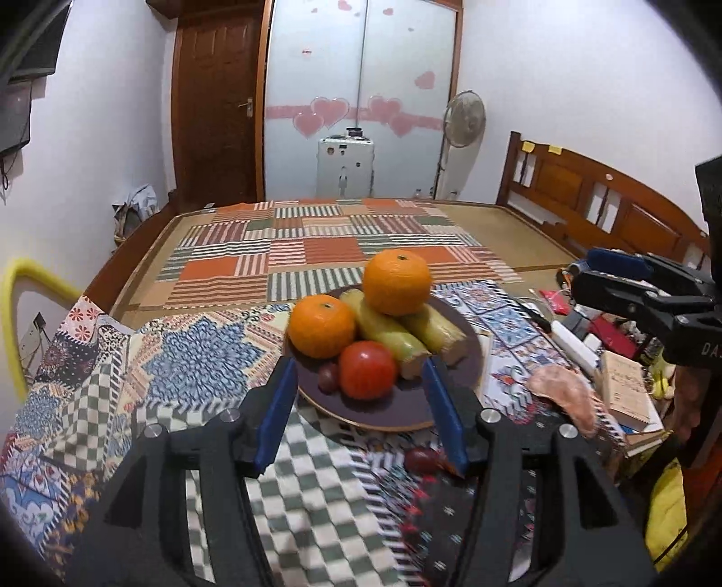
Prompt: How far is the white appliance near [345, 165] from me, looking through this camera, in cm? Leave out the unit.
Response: 165.0

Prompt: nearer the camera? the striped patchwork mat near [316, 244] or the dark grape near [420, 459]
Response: dark grape

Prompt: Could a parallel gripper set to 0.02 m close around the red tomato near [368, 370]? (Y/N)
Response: N

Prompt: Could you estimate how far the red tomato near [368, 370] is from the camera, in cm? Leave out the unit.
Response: 20.3

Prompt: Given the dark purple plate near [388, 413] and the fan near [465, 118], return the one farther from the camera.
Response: fan

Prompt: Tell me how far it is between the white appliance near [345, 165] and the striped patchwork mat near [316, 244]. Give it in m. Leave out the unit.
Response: 0.998

